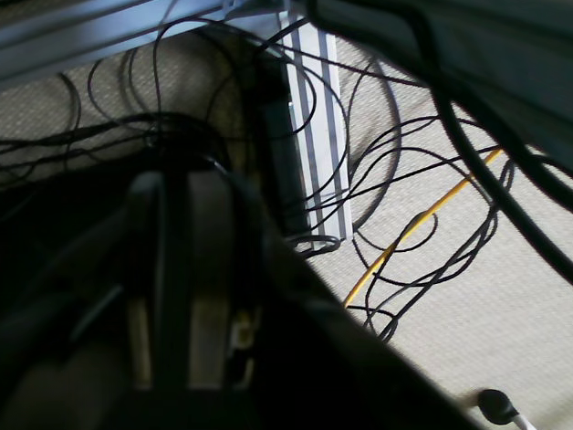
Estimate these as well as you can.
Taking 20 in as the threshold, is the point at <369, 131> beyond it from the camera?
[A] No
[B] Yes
[B] Yes
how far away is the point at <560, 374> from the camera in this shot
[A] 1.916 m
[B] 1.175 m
[B] 1.175 m
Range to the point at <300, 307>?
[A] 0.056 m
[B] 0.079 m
[B] 0.079 m
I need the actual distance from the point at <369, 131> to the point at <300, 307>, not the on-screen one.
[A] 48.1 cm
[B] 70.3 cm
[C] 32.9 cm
[B] 70.3 cm
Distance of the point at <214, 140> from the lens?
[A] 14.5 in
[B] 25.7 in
[B] 25.7 in
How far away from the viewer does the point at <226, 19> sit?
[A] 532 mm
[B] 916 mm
[A] 532 mm
